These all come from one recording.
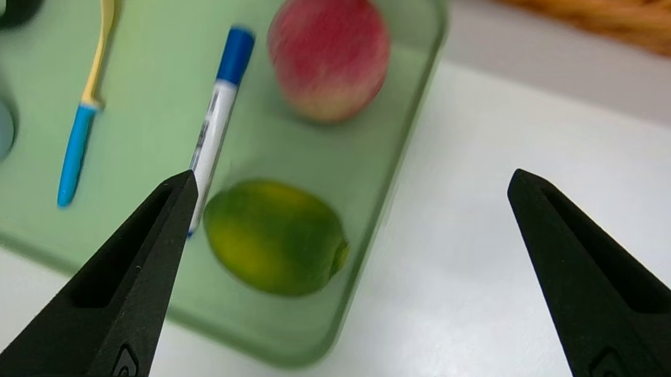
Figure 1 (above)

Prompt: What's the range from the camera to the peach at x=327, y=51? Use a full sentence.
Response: Seen from the camera, the peach at x=327, y=51 lies at a depth of 213 mm.

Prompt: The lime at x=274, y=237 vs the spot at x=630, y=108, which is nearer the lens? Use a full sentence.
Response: For the lime at x=274, y=237 versus the spot at x=630, y=108, closer to the camera is the lime at x=274, y=237.

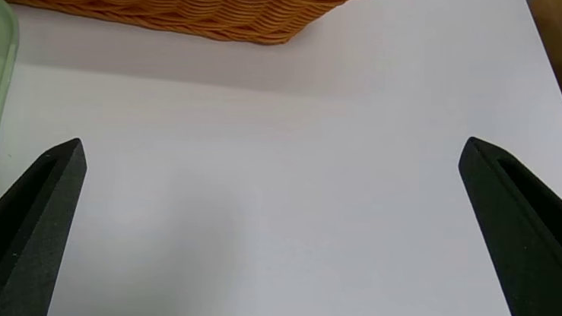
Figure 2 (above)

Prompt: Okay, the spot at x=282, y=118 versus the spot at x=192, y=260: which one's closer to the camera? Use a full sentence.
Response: Of the spot at x=282, y=118 and the spot at x=192, y=260, the camera is closer to the spot at x=192, y=260.

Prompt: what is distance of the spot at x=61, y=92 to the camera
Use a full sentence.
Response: From where the picture was taken, the spot at x=61, y=92 is about 291 mm away.

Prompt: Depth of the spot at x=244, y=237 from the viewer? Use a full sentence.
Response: Seen from the camera, the spot at x=244, y=237 lies at a depth of 278 mm.

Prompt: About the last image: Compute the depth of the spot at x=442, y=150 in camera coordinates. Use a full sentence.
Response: Relative to the camera, the spot at x=442, y=150 sits at a depth of 357 mm.

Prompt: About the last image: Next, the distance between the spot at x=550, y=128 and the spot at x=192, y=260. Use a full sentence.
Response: Taking depth into account, the spot at x=550, y=128 and the spot at x=192, y=260 are 297 mm apart.

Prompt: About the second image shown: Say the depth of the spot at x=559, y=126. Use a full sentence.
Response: The spot at x=559, y=126 lies at roughly 404 mm from the camera.

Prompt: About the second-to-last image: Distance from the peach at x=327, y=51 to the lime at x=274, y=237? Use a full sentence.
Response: The 3D distance between the lime at x=274, y=237 and the peach at x=327, y=51 comes to 99 mm.

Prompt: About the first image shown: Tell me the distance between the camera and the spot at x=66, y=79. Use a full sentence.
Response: From where the picture was taken, the spot at x=66, y=79 is about 299 mm away.

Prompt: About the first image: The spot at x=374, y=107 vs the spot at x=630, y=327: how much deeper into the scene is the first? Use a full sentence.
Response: The depth of the spot at x=374, y=107 exceeds that of the spot at x=630, y=327 by 201 mm.

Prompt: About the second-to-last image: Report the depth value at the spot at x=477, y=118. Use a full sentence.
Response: Measured from the camera, the spot at x=477, y=118 is 271 mm away.

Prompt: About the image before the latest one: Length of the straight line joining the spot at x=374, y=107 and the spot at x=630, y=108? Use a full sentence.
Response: The segment joining the spot at x=374, y=107 and the spot at x=630, y=108 has a length of 156 mm.

